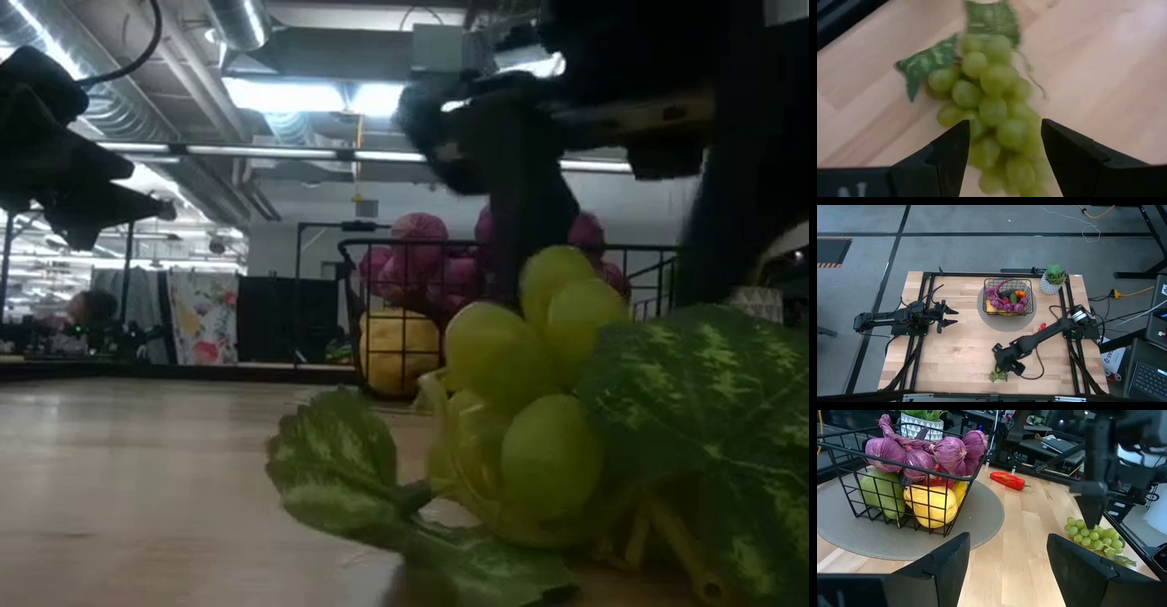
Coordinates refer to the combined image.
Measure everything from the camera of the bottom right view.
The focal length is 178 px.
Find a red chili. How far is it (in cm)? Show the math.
Location: (1007, 479)
Edge pixels: (992, 472), (1024, 487)
Size in pixels = sqrt((1024 - 992)^2 + (487 - 472)^2) = 35 px
Actual size: about 12.4 cm
Depth = focal length * actual size / size in pixels = 178 * 12.4 / 35 = 63.1 cm
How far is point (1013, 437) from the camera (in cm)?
64.8
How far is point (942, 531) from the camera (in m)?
0.336
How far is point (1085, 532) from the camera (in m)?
0.392
